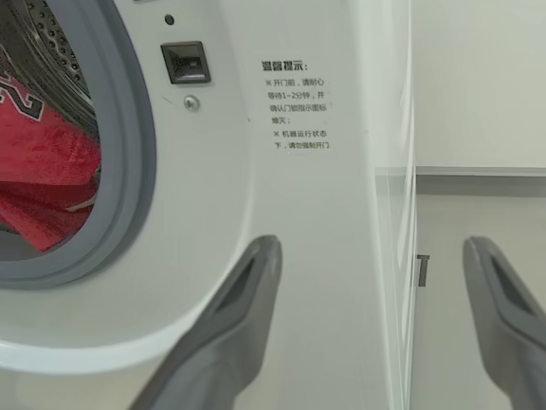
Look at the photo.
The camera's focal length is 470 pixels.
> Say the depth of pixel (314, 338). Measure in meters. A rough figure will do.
Around 0.30 m.
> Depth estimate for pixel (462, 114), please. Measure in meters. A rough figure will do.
Approximately 0.75 m.
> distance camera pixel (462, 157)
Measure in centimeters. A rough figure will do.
That's 80 cm.
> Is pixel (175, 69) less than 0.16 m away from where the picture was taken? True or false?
False.
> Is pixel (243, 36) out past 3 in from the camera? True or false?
True.
